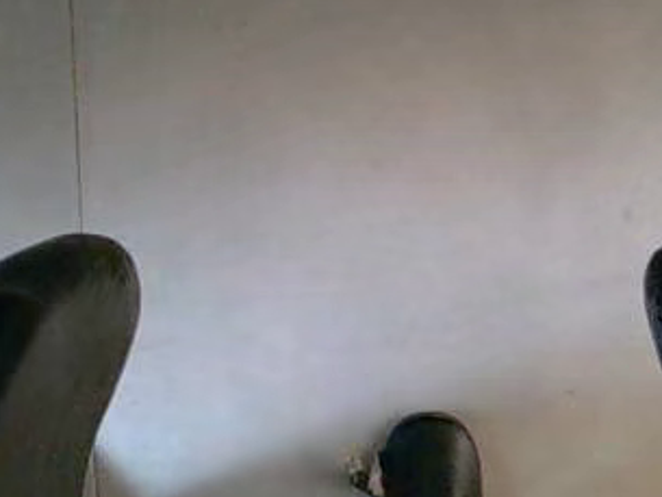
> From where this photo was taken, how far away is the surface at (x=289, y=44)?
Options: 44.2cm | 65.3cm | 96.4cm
65.3cm
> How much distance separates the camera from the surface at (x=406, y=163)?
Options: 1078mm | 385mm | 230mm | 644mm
644mm
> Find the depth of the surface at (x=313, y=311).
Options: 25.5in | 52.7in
25.5in
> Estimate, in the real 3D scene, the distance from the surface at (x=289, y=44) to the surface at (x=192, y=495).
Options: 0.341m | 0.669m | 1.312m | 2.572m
0.341m
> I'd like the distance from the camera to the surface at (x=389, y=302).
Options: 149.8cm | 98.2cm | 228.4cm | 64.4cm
64.4cm
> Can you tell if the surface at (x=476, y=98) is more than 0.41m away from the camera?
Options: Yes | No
Yes
